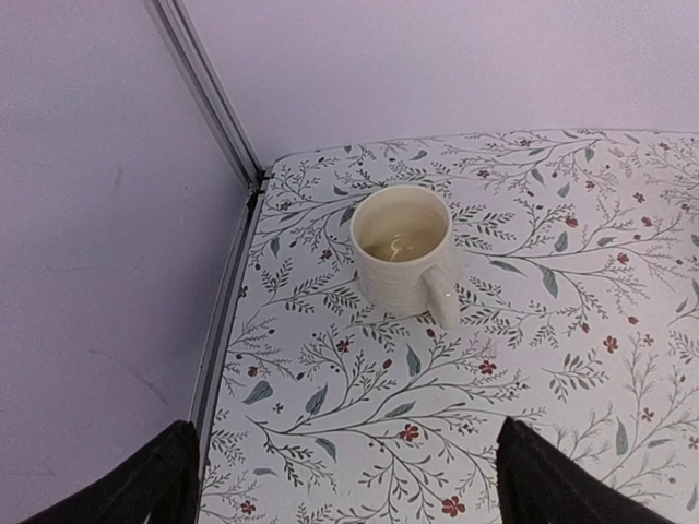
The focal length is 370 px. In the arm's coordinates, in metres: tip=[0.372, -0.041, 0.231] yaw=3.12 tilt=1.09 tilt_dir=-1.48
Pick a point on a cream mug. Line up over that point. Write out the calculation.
Cream mug: pixel (401, 235)
Going straight down, the gripper lands at: (401, 475)
Gap right in the image ≈ 0.016 m
Gap up in the image ≈ 0.226 m
Image right, in the arm's axes = (cos(yaw), sin(yaw)) = (cos(3.12), sin(3.12)) = (-1.000, 0.022)
Image up, in the arm's axes = (-sin(yaw), cos(yaw)) = (-0.022, -1.000)
Move = gap right × image right + gap up × image up = 0.016 × (-1.000, 0.022) + 0.226 × (-0.022, -1.000) = (-0.021, -0.226) m
New position = tip + move = (0.372, -0.041) + (-0.021, -0.226) = (0.351, -0.267) m
Length of the move = √((-0.021)² + (-0.226)²) = 0.227 m
Lined up to begin with (within 0.02 m)? 0.227 ≥ 0.02, so no
